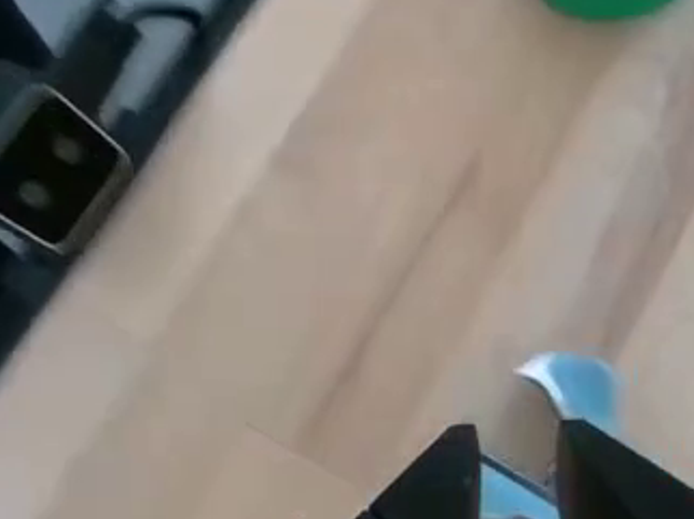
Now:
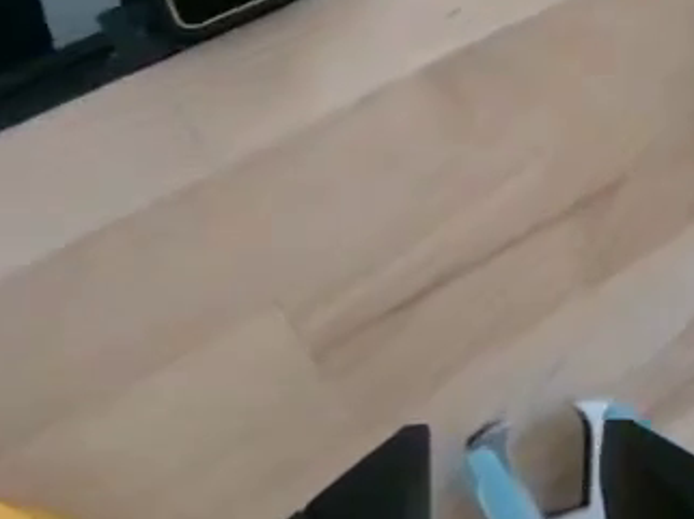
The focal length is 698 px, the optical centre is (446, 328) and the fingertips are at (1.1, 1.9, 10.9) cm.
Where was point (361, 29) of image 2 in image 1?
[205, 159]
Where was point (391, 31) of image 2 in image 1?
[227, 147]
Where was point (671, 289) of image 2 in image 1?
[569, 218]
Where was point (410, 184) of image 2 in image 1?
[304, 265]
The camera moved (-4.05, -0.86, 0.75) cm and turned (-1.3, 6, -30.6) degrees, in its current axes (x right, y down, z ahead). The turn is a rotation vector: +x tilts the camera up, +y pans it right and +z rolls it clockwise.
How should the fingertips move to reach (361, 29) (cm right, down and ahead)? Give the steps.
In image 1: (205, 159)
Lens distortion: small
Without the rotation = (205, 159) rotated by (1.3, -6, 30.6) degrees = (253, 14)
Shift in x = 253 - 361 = -108 px
Pixels from centre = 253 - 446 = -193 px
Depth = (focal length · move right - pixels from centre · move ahead) / shift = (698 · (-4.05) - (-193) · 0.75) / (-108) = (-2826.9 - (-144.75)) / (-108) = -2682.15 / (-108) = 24.8 cm
Right of the camera = (x - centre x) · depth / focal length = (361 - 446) · 24.8 / 698 = -3.0 cm
Down from the camera = (y - centre y) · depth / focal length = (29 - 328) · 24.8 / 698 = -10.6 cm
Offset = (right, down, depth) - fingertips = (-3.0, -10.6, 24.8) - (1.1, 1.9, 10.9) = (-4.1, -12.5, 13.9) cm
Between the fingers? no
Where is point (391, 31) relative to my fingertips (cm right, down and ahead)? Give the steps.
In image 1: (227, 147)
Lens distortion: small
Without the rotation = (227, 147) rotated by (1.3, -6, 30.6) degrees = (279, 15)
Shift in x = 279 - 391 = -112 px
Pixels from centre = 279 - 446 = -167 px
Depth = (focal length · move right - pixels from centre · move ahead) / shift = (698 · (-4.05) - (-167) · 0.75) / (-112) = (-2826.9 - (-125.25)) / (-112) = -2701.65 / (-112) = 24.1 cm
Right of the camera = (x - centre x) · depth / focal length = (391 - 446) · 24.1 / 698 = -1.9 cm
Down from the camera = (y - centre y) · depth / focal length = (31 - 328) · 24.1 / 698 = -10.3 cm
Offset = (right, down, depth) - fingertips = (-1.9, -10.3, 24.1) - (1.1, 1.9, 10.9) = (-3.0, -12.2, 13.2) cm
Between the fingers? no
